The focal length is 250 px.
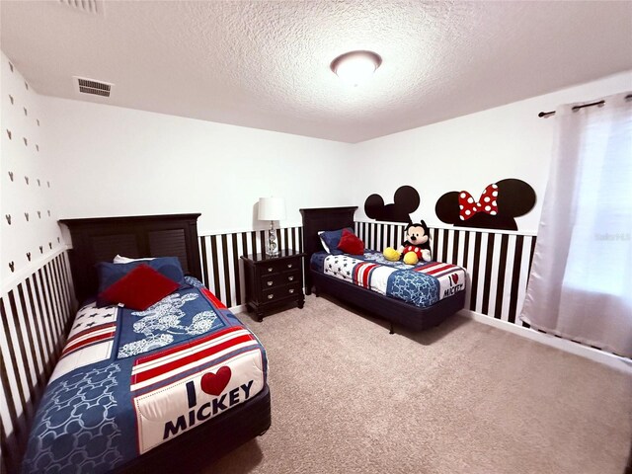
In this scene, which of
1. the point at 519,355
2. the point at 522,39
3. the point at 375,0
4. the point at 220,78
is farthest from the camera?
the point at 519,355

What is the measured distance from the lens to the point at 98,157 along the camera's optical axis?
2320 mm

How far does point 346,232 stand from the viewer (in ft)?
12.2

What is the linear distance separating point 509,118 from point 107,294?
12.9ft

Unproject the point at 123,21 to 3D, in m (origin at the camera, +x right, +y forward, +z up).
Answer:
(-0.95, 1.26, 1.07)

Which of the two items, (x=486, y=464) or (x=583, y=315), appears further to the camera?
(x=583, y=315)

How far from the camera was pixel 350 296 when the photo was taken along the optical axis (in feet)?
10.1

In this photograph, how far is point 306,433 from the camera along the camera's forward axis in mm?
1544

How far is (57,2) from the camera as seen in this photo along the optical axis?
3.67 feet

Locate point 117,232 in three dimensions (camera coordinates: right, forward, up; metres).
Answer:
(-1.88, 2.39, 0.04)

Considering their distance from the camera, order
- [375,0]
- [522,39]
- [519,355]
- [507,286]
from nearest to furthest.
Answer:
[375,0] → [522,39] → [519,355] → [507,286]

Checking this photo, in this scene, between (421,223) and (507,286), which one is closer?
(507,286)

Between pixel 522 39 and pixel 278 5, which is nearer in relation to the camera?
pixel 278 5

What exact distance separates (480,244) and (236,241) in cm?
285

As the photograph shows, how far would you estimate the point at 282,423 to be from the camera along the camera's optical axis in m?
1.62

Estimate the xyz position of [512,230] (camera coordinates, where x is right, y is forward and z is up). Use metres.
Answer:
(1.99, 2.57, 0.07)

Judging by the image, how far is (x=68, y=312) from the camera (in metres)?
2.16

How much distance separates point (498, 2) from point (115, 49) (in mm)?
2060

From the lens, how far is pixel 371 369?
210 centimetres

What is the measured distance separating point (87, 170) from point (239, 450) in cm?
259

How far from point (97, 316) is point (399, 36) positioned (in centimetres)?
269

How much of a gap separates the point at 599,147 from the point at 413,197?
1715mm

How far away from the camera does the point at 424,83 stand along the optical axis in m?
2.00
